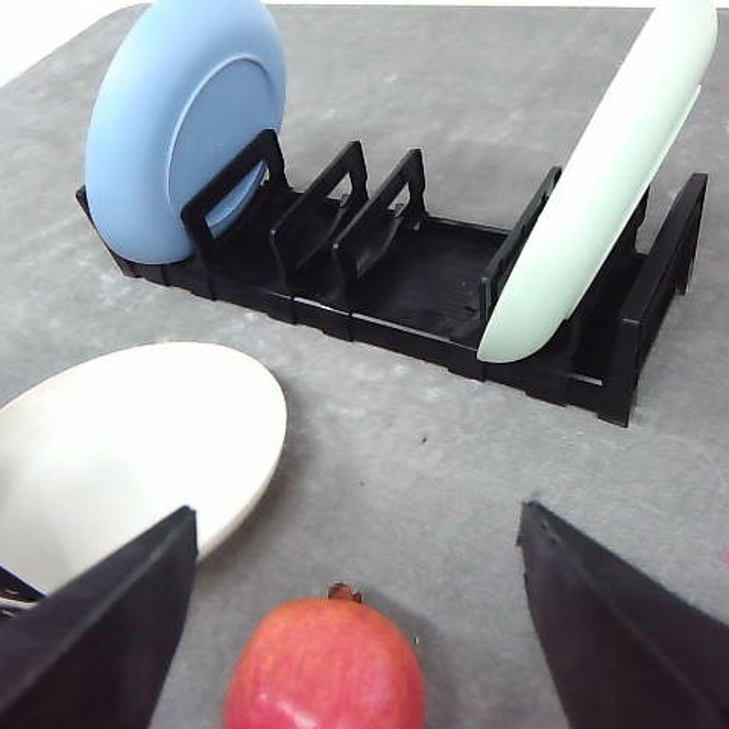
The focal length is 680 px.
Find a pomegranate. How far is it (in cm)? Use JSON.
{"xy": [324, 664], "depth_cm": 24.5}
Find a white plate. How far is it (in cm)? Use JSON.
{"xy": [138, 433], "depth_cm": 43.5}
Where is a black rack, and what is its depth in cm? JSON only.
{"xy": [359, 266], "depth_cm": 44.6}
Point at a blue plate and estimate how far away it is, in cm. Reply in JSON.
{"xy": [193, 84], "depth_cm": 40.2}
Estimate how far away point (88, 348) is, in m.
0.501
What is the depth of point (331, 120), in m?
0.636
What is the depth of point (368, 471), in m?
0.379
